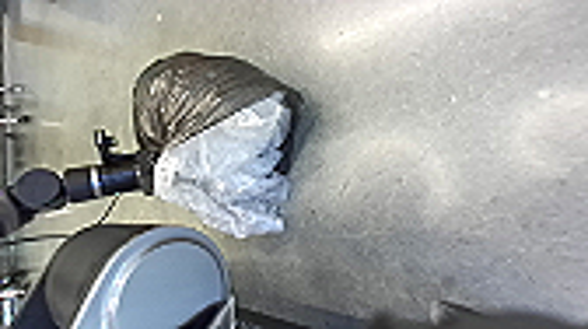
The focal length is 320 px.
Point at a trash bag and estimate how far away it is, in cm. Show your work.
Location: (204, 92)
Edge pixels: (201, 218), (221, 58)
Apparent size = sqrt((221 - 201)^2 + (218 - 58)^2) = 161 px
Physical size ≈ 24.2 cm
Distance from the camera = focal length * physical size / apparent size = 320 * 24.2 / 161 = 48.1 cm
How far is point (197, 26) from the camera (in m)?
0.777
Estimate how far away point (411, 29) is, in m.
0.434
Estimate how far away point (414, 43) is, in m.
0.431
